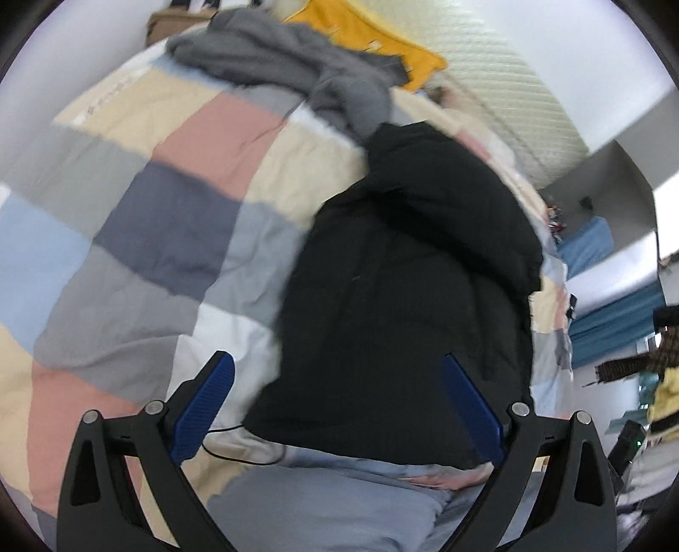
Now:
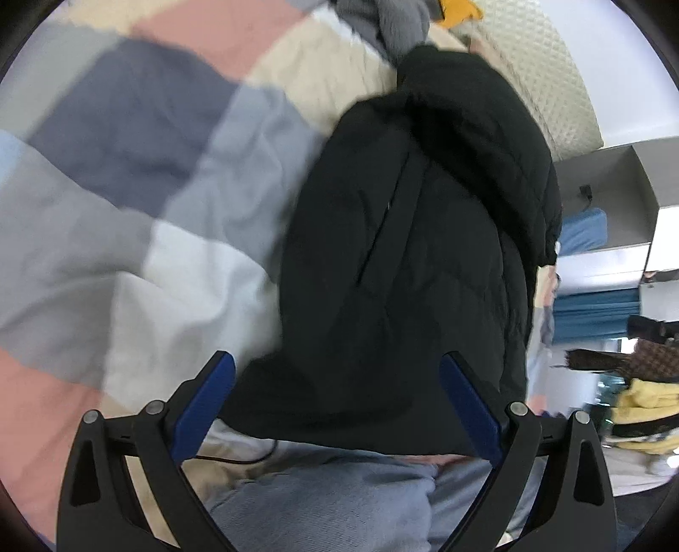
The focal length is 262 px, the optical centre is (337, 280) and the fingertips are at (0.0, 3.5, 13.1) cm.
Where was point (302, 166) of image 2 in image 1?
[291, 259]
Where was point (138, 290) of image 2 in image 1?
[192, 345]
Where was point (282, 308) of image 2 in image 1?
[283, 354]
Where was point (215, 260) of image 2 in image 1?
[238, 327]
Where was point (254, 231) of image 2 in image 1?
[263, 307]
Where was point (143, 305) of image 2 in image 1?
[195, 354]
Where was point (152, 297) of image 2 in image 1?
[200, 349]
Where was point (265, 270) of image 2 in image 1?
[272, 331]
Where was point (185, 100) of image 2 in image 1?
[206, 219]
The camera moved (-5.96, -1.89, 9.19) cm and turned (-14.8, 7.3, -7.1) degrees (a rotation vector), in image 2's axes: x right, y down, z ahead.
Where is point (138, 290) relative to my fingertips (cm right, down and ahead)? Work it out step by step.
Same point in image 1: (192, 345)
Lens distortion: too large to triangulate
Depth: about 13.8 cm
Right of the camera: about -13.3 cm
Down from the camera: about 0.7 cm
From the fingertips = (right, down, depth) - fingertips = (-13.3, 0.7, 13.8) - (0.0, 3.5, 13.1) = (-13.3, -2.8, 0.7) cm
If I closed now, would that point be between the fingertips? no
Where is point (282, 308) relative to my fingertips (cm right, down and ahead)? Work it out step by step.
Same point in image 1: (283, 354)
Lens distortion: too large to triangulate
Depth: about 16.7 cm
Right of the camera = (x - centre x) * depth / focal length = (282 - 337) * 16.7 / 262 = -3.5 cm
Down from the camera = (y - centre y) * depth / focal length = (308 - 280) * 16.7 / 262 = 1.8 cm
From the fingertips = (right, down, depth) - fingertips = (-3.5, 1.8, 16.7) - (0.0, 3.5, 13.1) = (-3.5, -1.7, 3.6) cm
If I closed now, would that point be between the fingertips? no
